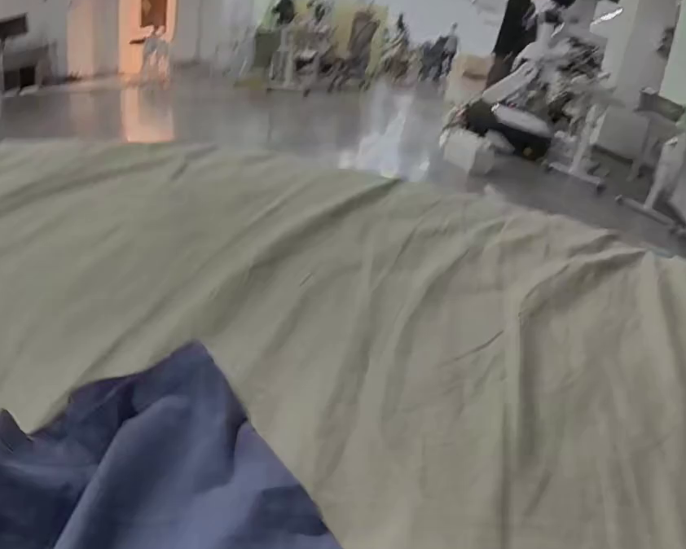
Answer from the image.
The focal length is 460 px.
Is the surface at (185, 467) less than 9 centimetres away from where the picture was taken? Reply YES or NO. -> NO.
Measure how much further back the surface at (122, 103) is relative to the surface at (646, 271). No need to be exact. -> About 385 centimetres further away.
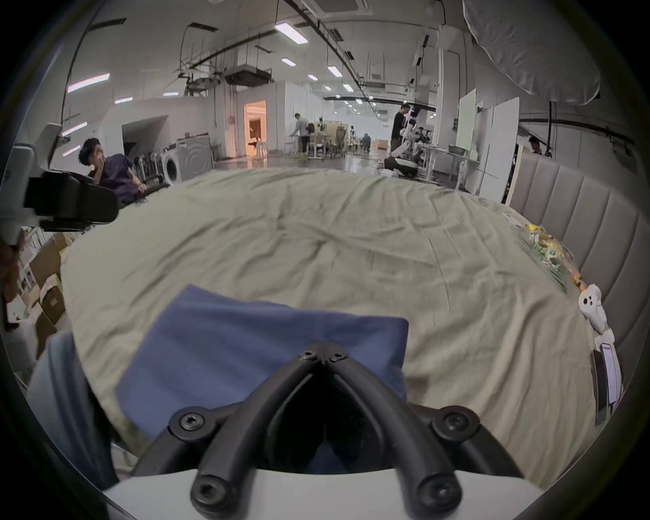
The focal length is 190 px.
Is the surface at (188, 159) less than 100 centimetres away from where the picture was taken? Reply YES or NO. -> NO.
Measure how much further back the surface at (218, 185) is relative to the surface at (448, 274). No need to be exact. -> About 43 centimetres further away.
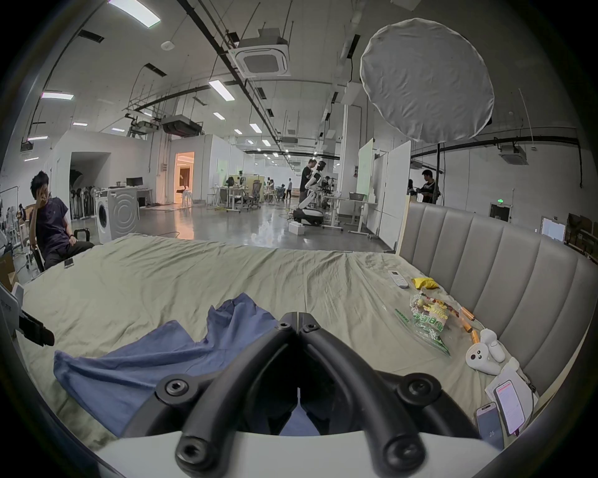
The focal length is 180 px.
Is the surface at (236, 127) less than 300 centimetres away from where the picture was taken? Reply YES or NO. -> NO.
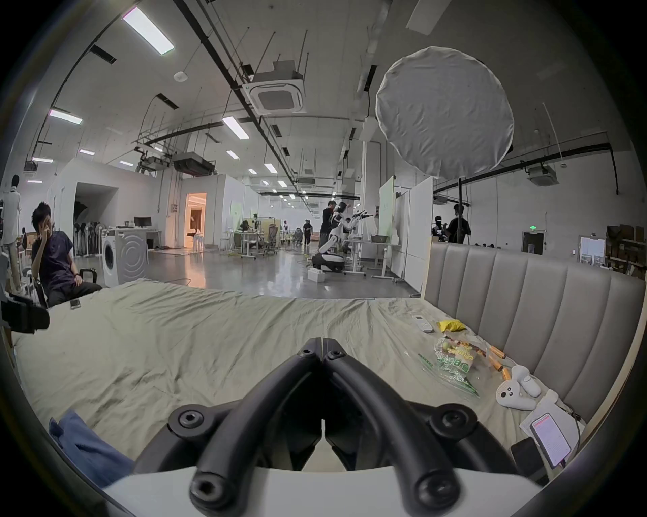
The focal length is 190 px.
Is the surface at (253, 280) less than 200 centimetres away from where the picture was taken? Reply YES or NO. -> NO.
